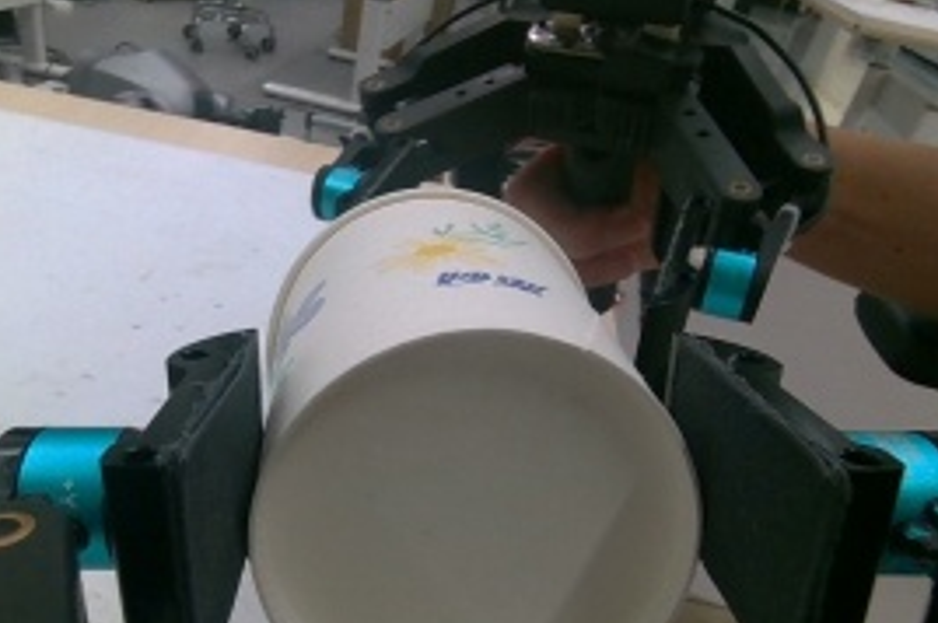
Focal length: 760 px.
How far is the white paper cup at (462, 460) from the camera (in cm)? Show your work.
Physical size: about 4.8 cm
Edge pixels: (267, 441), (695, 484)
Size in pixels = sqrt((695 - 267)^2 + (484 - 441)^2) = 430 px
Distance from the camera = focal length * physical size / size in pixels = 760 * 4.8 / 430 = 8.5 cm
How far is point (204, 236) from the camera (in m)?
0.433
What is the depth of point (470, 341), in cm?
8.2
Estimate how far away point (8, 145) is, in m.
0.494
